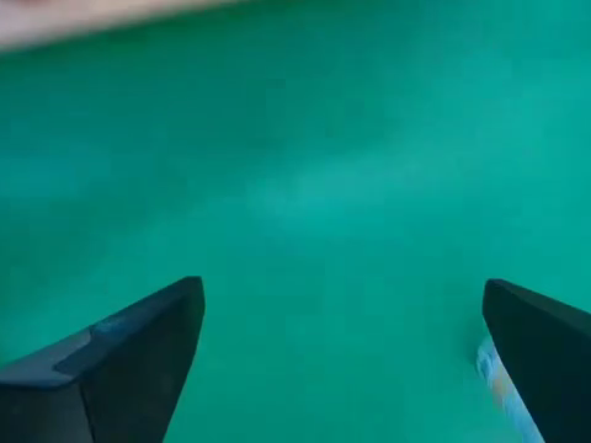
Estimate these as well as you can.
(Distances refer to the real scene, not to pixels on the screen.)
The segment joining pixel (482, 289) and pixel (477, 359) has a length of 62 millimetres.
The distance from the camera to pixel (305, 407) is 337 millimetres.
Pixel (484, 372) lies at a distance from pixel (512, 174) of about 157 millimetres.
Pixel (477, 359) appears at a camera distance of 322 millimetres.
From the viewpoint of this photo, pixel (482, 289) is 308 millimetres away.
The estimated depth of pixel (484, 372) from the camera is 311 millimetres.
